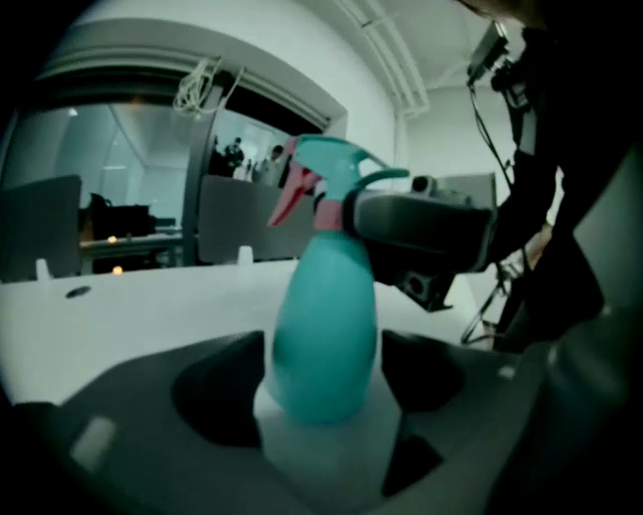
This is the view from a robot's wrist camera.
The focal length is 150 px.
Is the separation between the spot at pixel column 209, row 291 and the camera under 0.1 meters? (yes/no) no
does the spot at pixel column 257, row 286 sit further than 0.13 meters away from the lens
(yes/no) yes
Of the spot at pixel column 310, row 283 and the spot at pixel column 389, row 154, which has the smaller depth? the spot at pixel column 310, row 283
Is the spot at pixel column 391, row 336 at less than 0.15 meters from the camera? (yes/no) yes
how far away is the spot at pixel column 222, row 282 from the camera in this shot about 0.296 meters
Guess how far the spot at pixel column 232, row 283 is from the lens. about 0.299 meters
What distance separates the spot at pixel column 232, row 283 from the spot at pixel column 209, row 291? about 0.056 meters
